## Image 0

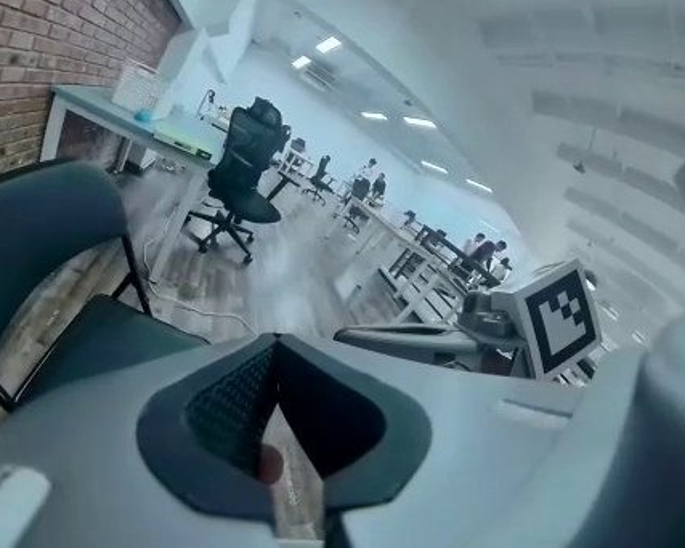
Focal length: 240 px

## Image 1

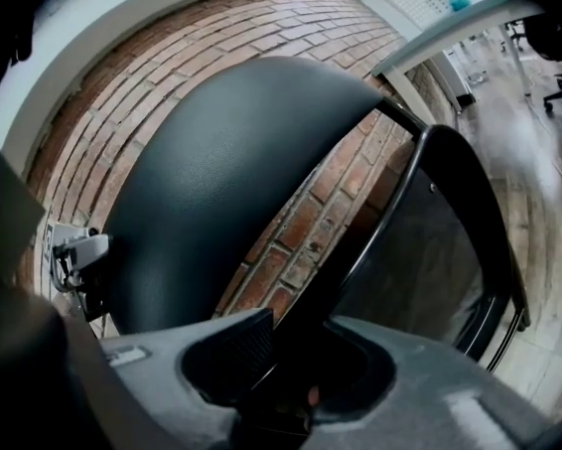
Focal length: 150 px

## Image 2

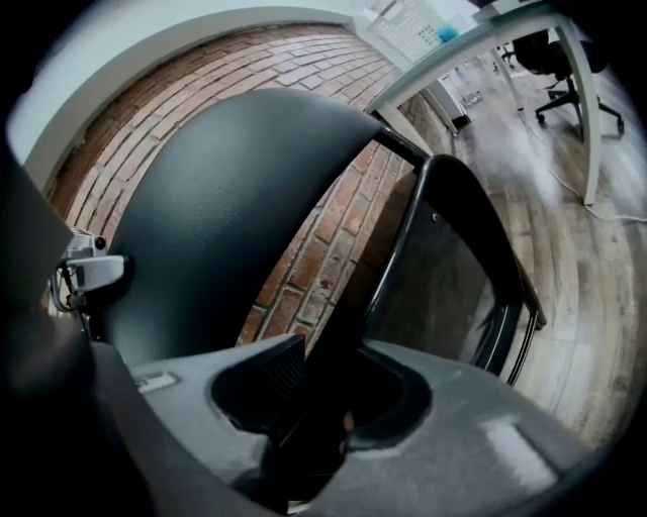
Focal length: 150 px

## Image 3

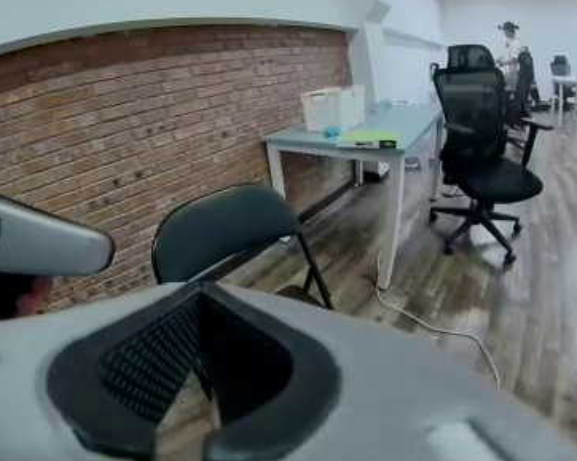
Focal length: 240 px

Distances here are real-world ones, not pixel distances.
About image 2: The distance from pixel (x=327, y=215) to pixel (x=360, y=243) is 11.7 cm.
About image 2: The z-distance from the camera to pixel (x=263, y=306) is 28.5 cm.
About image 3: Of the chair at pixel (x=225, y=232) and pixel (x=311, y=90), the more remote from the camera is pixel (x=311, y=90).
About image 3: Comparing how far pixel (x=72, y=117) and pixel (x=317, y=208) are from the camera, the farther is pixel (x=317, y=208).
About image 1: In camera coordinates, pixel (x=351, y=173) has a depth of 32.6 cm.
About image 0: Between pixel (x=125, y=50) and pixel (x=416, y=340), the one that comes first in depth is pixel (x=416, y=340).
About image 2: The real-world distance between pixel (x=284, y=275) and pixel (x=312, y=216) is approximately 14.4 cm.
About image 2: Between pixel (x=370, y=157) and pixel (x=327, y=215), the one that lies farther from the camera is pixel (x=370, y=157).
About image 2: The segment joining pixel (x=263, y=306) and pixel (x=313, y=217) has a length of 22.0 cm.
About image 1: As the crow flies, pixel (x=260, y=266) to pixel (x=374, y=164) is 38.5 cm.
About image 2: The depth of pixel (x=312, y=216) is 33.6 cm.
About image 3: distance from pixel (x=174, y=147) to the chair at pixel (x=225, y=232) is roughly 62.1 cm
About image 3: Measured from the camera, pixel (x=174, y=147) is 97.9 cm away.
